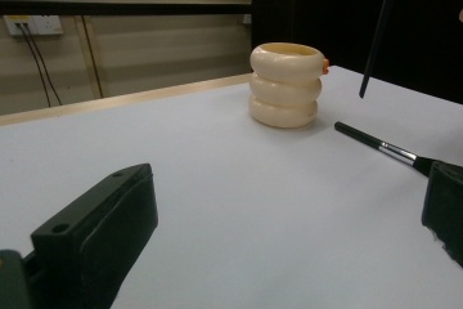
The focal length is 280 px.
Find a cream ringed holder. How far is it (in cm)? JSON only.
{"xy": [286, 83], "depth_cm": 35.7}
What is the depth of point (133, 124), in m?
0.372
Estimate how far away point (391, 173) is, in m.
0.316
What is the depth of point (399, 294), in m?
0.191
